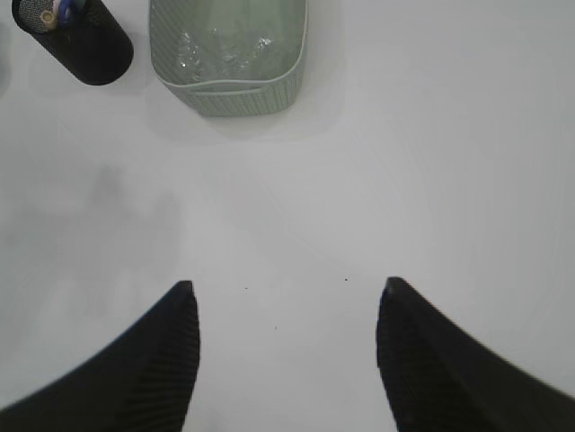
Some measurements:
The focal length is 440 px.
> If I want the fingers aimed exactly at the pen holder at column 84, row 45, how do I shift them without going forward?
Left: 0.202 meters, then up: 0.027 meters.
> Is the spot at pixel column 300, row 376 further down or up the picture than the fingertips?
Down.
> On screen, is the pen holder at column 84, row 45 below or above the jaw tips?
Above.
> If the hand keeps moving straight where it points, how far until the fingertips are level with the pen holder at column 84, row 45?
Approx. 0.397 meters.
